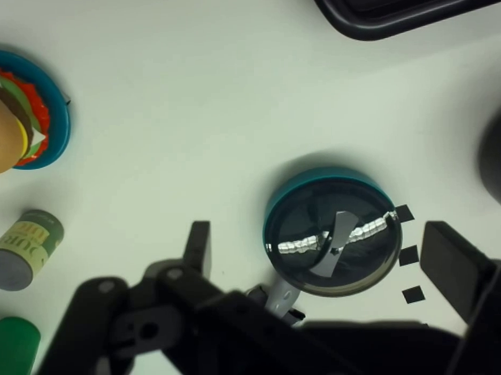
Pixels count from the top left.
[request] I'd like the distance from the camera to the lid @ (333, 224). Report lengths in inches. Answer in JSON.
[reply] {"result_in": 12.6}
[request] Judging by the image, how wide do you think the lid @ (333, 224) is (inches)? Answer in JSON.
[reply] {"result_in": 4.3}
